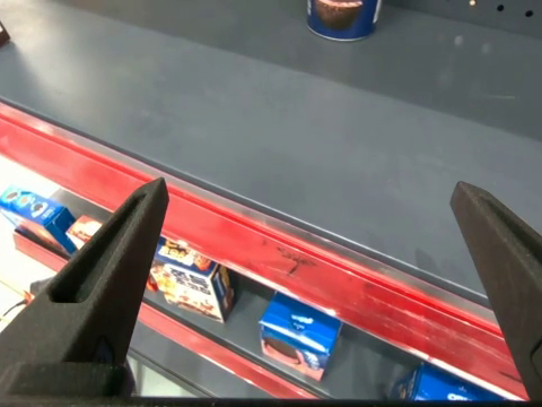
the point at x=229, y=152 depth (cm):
26.5
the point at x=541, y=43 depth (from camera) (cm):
35.2
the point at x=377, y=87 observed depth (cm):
31.0
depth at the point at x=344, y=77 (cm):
31.6
